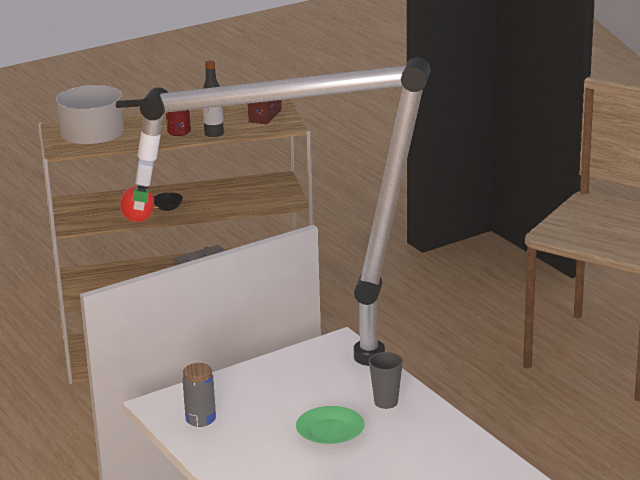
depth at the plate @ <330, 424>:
3.47 meters
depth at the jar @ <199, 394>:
3.44 meters
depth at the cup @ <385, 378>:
3.48 meters
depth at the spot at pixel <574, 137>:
5.33 meters
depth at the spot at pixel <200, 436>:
3.45 meters
